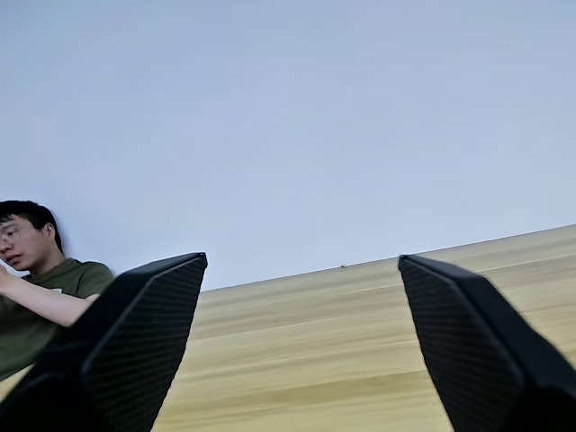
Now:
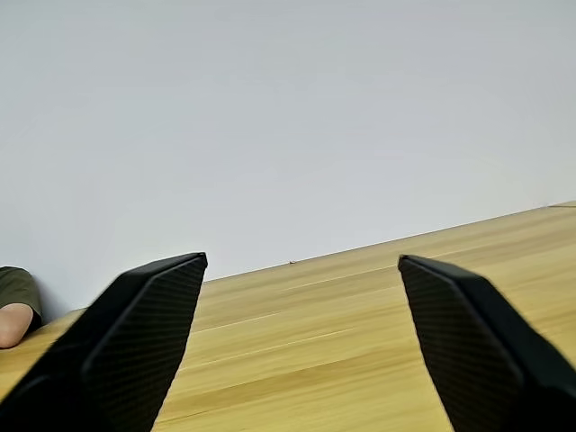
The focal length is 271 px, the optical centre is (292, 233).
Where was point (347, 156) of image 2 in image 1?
[409, 157]
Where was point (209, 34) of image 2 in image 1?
[273, 43]
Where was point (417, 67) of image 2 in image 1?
[489, 62]
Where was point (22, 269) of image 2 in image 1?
[101, 264]
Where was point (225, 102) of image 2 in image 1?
[286, 108]
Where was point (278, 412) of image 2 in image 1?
[359, 418]
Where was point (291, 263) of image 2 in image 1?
[343, 266]
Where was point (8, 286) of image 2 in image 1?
[92, 278]
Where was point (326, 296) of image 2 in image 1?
[390, 303]
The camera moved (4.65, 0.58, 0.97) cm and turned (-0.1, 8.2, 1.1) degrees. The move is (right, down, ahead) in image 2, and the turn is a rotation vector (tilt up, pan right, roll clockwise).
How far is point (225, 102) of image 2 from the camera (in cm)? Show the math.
In image 1: (286, 108)
Lens distortion: small
Without the rotation = (286, 108) rotated by (0.1, -8.2, -1.1) degrees = (244, 106)
Parallax in x = 244 - 225 = 19 px
Pixels from centre = 244 - 292 = -48 px
Depth = (focal length · move right - pixels from centre · move ahead) / parallax = (271 · 4.65 - (-48) · 0.97) / 19 = (1260.15 - (-46.56)) / 19 = 1306.71 / 19 = 68.8 cm
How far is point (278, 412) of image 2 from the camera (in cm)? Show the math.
In image 1: (359, 418)
Lens distortion: small
Without the rotation = (359, 418) rotated by (0.1, -8.2, -1.1) degrees = (322, 412)
Parallax in x = 322 - 278 = 44 px
Pixels from centre = 322 - 292 = 30 px
Depth = (focal length · move right - pixels from centre · move ahead) / parallax = (271 · 4.65 - 30 · 0.97) / 44 = (1260.15 - 29.1) / 44 = 1231.05 / 44 = 28.0 cm
